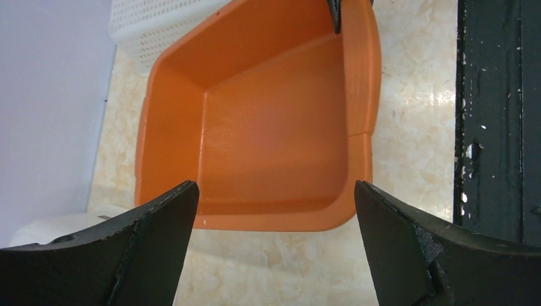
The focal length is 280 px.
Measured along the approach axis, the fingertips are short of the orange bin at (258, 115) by 24.0 centimetres.
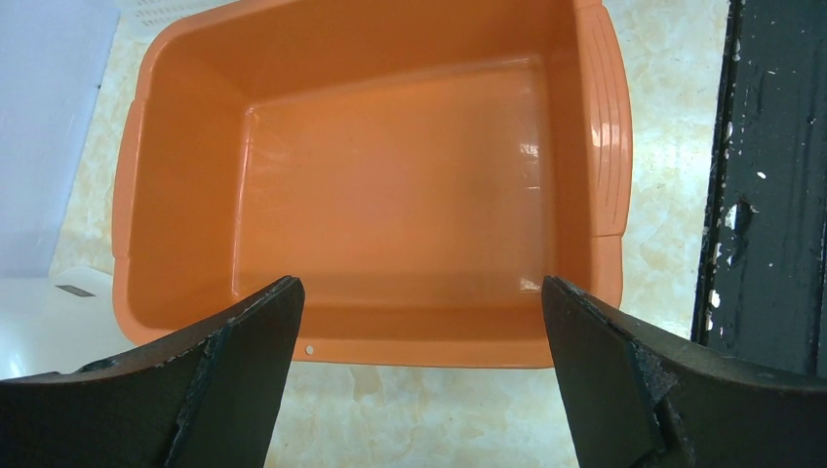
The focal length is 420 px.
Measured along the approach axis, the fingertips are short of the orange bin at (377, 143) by 24.4 centimetres.
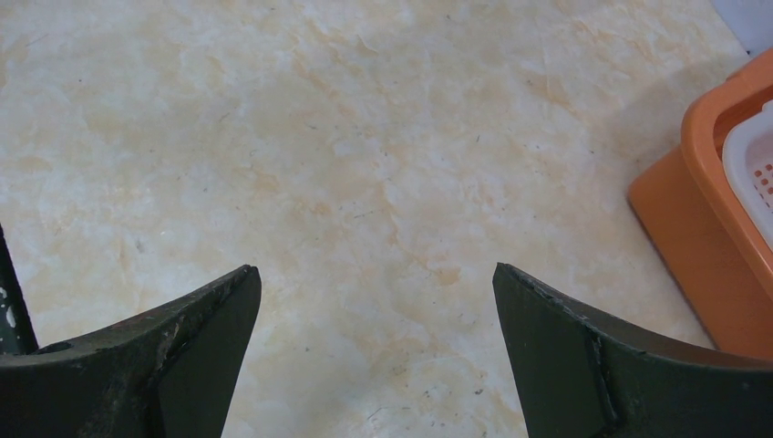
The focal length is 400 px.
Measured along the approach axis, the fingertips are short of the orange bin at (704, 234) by 9.3 centimetres.
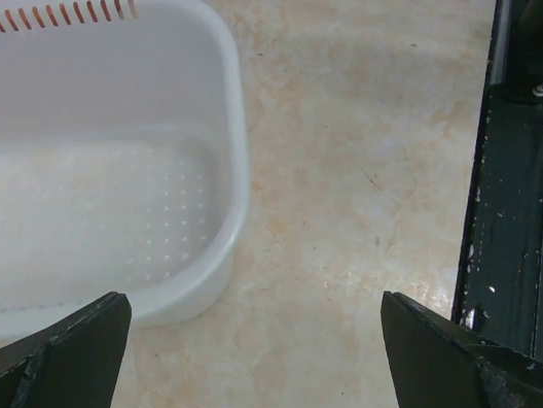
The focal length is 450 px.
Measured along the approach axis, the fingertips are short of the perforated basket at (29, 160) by 30.9 centimetres.
